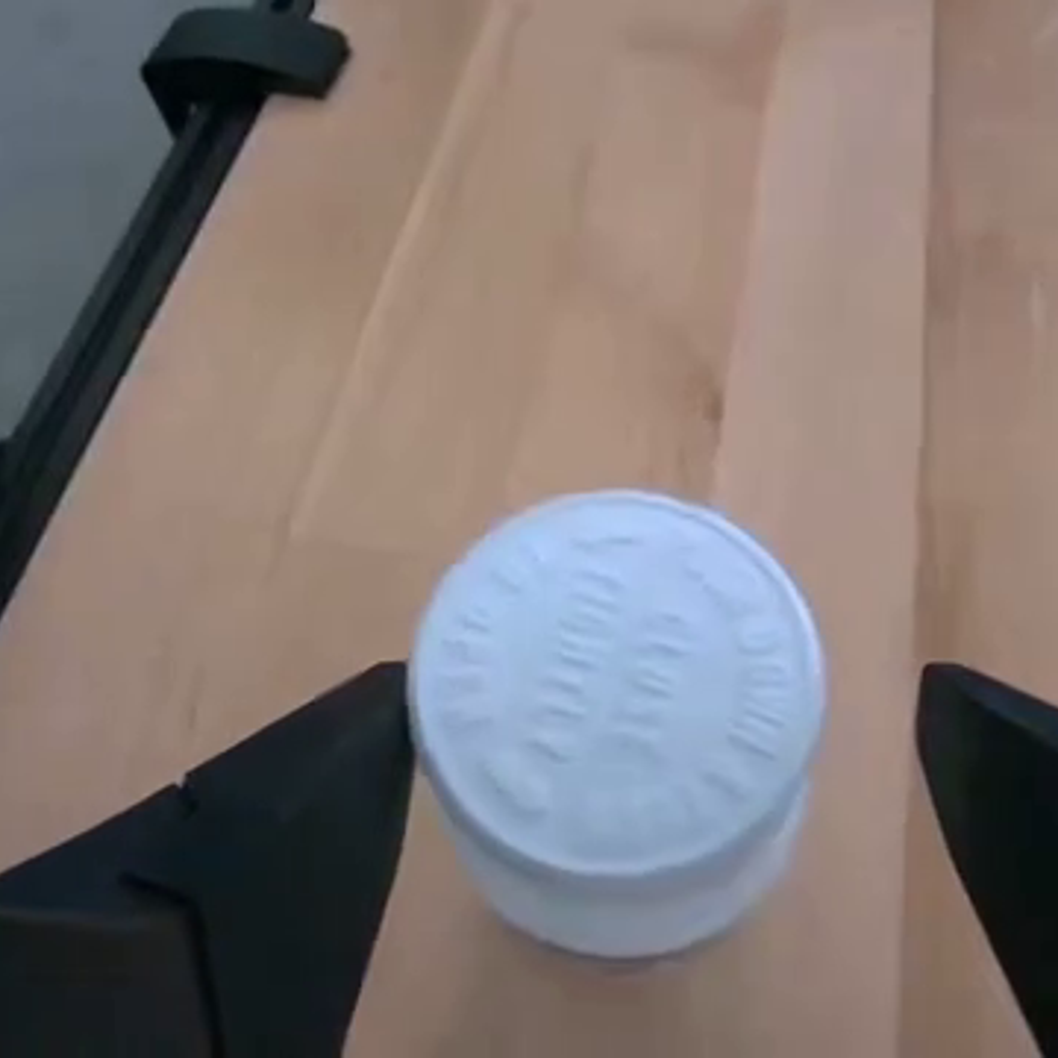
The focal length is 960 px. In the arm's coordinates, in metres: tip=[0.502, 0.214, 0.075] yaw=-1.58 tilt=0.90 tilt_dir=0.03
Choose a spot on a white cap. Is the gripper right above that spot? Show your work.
White cap: pixel (618, 674)
Going straight down, the gripper lands at: (684, 696)
Gap right in the image ~ -0.007 m
Gap up in the image ~ -0.002 m
Image right, in the arm's axes = (cos(yaw), sin(yaw)) = (cos(-1.58), sin(-1.58)) = (-0.009, -1.000)
Image up, in the arm's axes = (-sin(yaw), cos(yaw)) = (1.000, -0.009)
Move = gap right * image right + gap up * image up = -0.007 * (-0.009, -1.000) + (-0.002) * (1.000, -0.009) = (-0.002, 0.007) m
New position = tip + move = (0.502, 0.214) + (-0.002, 0.007) = (0.500, 0.221) m
Distance to move = sqrt((-0.002)**2 + 0.007**2) = 0.007 m
Lined up (within 0.02 m)? 0.007 < 0.02, so yes
